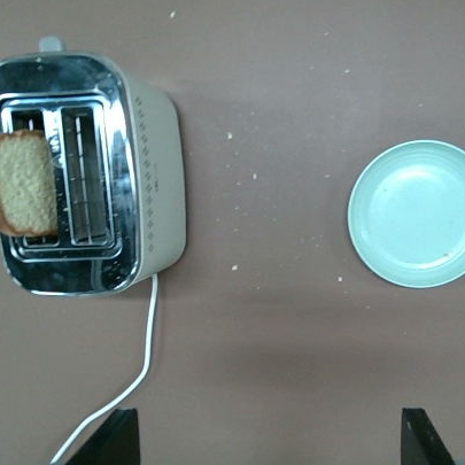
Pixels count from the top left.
To get to the bread slice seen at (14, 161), must the toaster move right or left in the picture?
left
In the direction the gripper is pointing, would moving 0.12 meters leave the fingertips short of the toaster?
yes
